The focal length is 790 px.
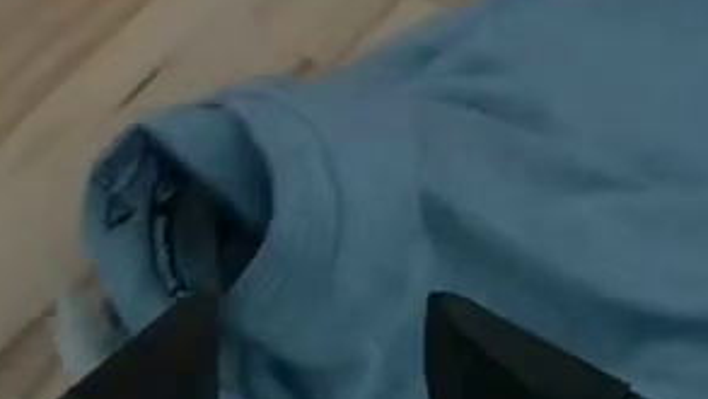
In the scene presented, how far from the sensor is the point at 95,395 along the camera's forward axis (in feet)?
0.232

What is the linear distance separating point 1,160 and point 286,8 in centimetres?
12.2

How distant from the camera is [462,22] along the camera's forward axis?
0.310 m

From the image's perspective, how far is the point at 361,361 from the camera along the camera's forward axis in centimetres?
25.1

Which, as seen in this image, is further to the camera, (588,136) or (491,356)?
(588,136)

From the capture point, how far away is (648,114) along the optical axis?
12.02 inches

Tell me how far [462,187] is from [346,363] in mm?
75

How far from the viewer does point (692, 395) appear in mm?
270

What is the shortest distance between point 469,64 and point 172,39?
113 mm

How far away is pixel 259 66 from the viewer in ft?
0.962

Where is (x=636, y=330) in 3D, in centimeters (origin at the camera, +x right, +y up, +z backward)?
(9.3, -4.3, -27.3)

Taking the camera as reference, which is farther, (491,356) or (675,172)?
(675,172)

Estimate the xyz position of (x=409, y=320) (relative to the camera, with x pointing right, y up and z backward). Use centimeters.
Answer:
(1.7, -4.0, -26.1)

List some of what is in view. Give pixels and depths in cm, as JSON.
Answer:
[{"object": "grey T-shirt", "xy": [641, 168], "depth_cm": 29.6}]

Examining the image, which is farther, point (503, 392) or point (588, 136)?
point (588, 136)

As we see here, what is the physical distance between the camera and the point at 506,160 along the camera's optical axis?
0.287 metres

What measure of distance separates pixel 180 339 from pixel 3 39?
0.236 m

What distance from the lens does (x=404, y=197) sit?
0.890 ft
